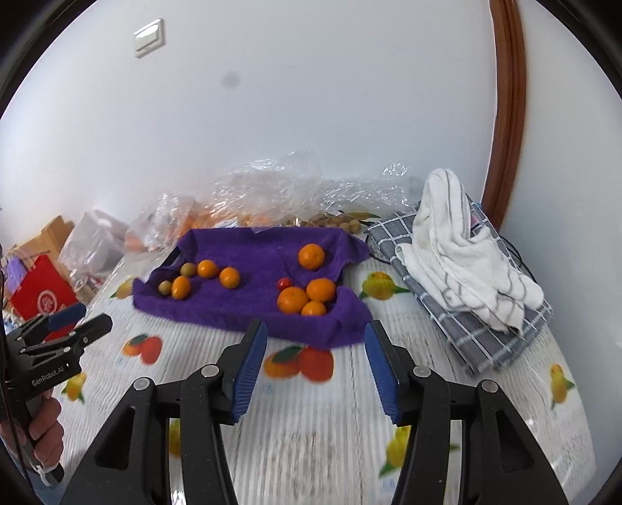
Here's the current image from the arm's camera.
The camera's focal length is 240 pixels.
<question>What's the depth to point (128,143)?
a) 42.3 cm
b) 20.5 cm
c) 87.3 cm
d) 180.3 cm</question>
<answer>a)</answer>
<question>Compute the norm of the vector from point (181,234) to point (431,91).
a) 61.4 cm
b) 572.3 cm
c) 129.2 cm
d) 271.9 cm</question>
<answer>a)</answer>
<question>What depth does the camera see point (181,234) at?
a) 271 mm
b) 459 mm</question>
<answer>b)</answer>
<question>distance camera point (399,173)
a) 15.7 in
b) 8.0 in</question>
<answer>a)</answer>
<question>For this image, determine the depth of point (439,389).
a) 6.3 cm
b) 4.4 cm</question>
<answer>a)</answer>
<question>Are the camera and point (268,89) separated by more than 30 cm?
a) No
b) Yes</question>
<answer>b)</answer>
